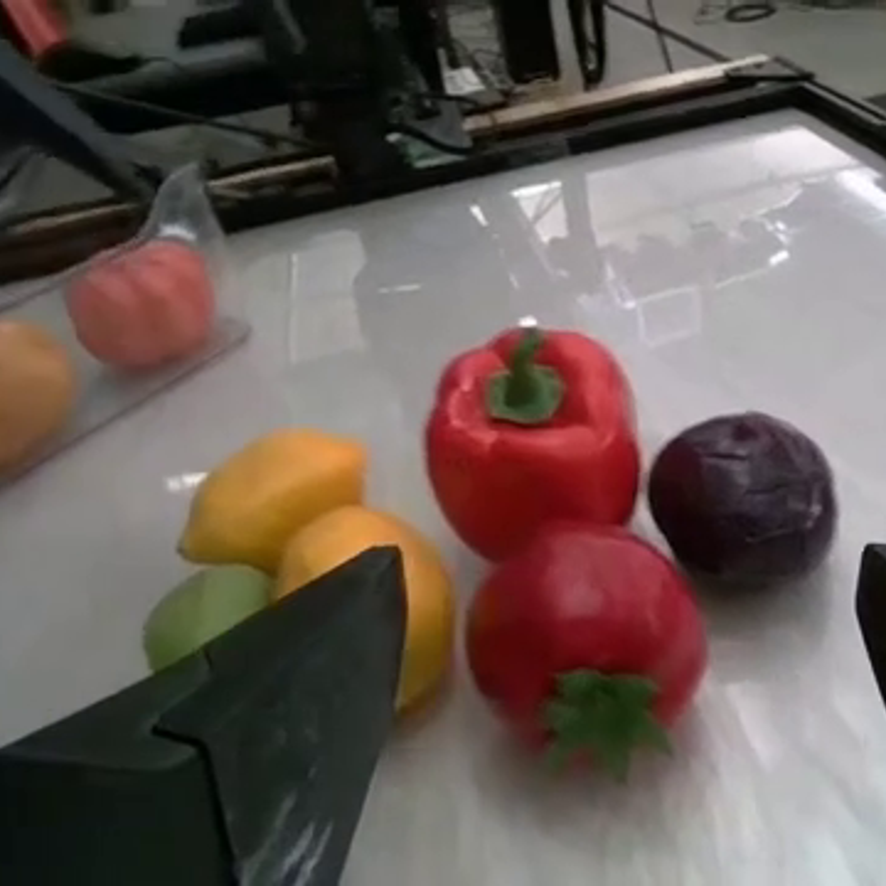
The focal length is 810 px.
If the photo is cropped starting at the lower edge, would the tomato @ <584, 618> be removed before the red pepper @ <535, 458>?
Yes.
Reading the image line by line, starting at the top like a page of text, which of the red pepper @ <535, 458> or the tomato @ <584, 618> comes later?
The tomato.
